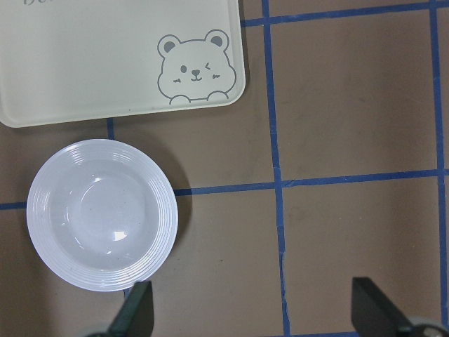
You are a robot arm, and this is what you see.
How far must I translate sideways so my jaws align with the plate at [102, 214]? Tell me briefly.
My estimate is 0.202 m left.
Determine the axial distance between the fingertips and the plate. Tell me briefly.
Roughly 0.334 m ahead of the tips.
